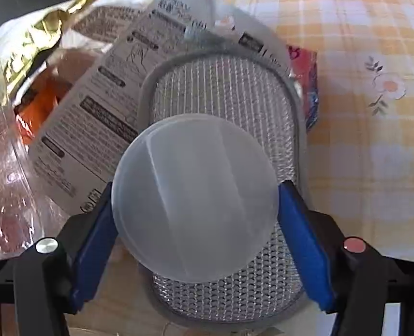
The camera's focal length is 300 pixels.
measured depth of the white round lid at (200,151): 4 inches
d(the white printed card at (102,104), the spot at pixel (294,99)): 4 inches
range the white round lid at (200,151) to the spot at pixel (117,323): 5 inches
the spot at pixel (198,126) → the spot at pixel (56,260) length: 3 inches
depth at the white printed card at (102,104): 6 inches
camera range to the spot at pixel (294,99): 6 inches
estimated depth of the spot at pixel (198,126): 4 inches
